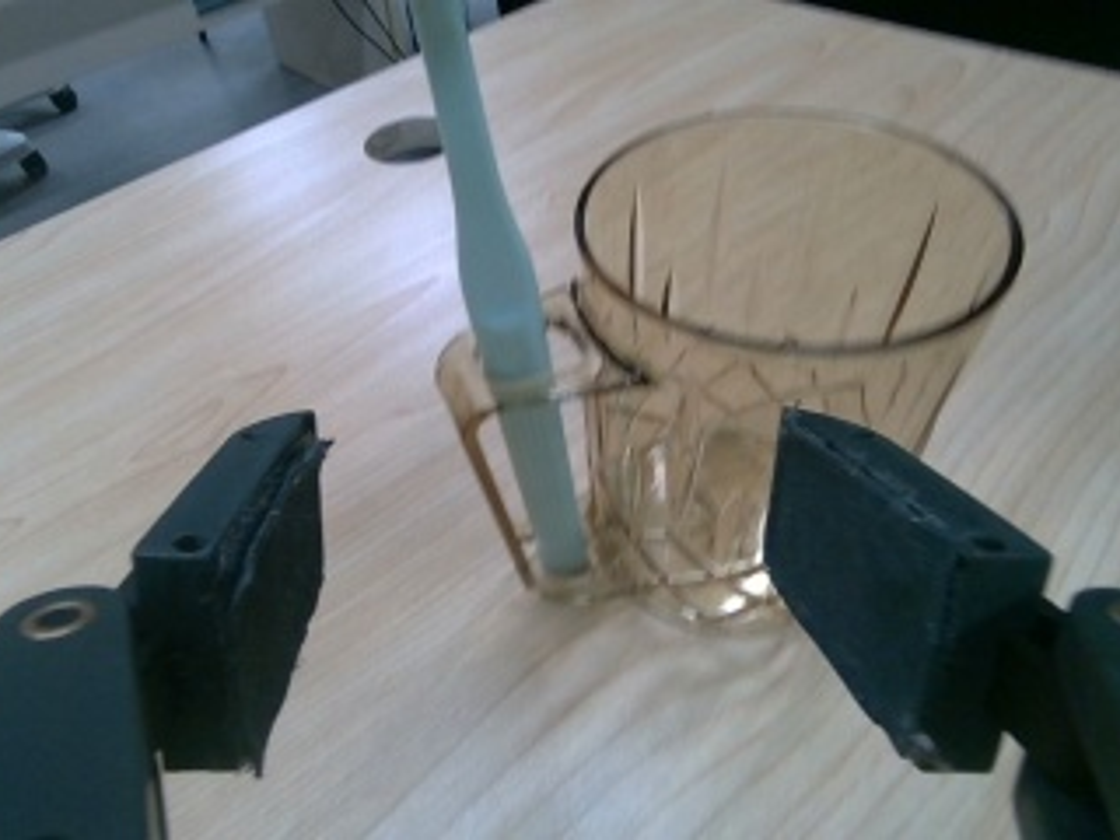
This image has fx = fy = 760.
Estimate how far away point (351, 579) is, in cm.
21.5
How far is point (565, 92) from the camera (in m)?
0.40
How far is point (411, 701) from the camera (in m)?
0.19
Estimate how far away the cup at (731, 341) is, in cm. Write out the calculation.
Physical size ≈ 13.3 cm
Edge pixels: (526, 581), (908, 134)
Size in pixels = √((908 − 526)² + (581 − 134)²) = 588 px
Distance from the camera = focal length × physical size / size in pixels = 760 × 13.3 / 588 = 17.2 cm
